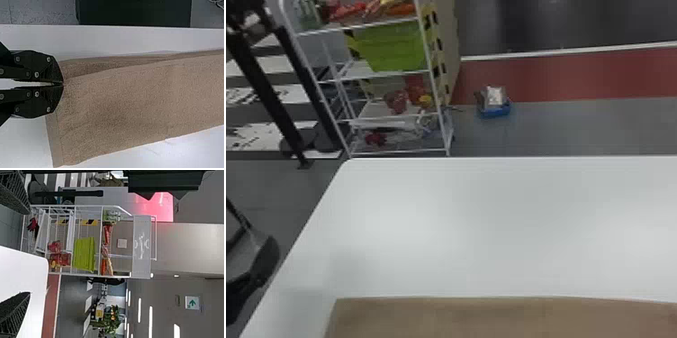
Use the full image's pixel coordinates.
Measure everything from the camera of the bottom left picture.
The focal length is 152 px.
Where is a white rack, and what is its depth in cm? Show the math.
Position in the image: (141, 264)
Edge pixels: (22, 238), (150, 242)
Apparent size = √((150 − 22)² + (242 − 238)²) = 128 px
Actual size ≈ 138.4 cm
Depth = focal length × actual size ÷ apparent size = 152 × 138.4 ÷ 128 = 164.3 cm
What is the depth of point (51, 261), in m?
1.572
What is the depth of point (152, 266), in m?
2.045
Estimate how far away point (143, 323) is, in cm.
721.0
